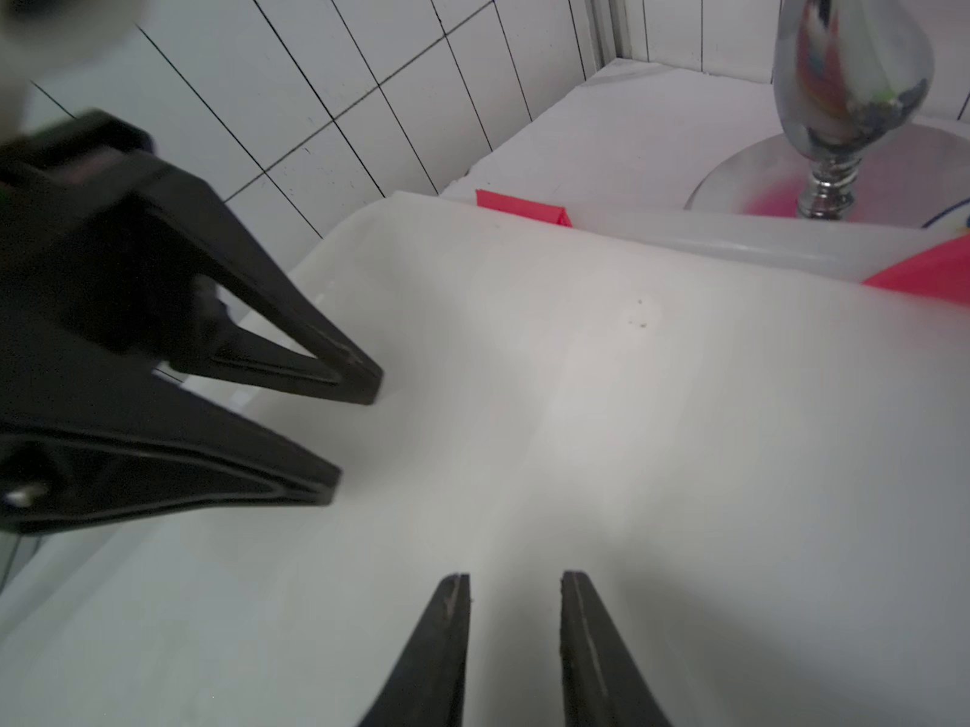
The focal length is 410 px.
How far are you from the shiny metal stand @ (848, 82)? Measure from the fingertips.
roughly 218mm
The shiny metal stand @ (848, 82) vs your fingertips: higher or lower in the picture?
higher
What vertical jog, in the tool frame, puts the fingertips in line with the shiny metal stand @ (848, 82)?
109mm up
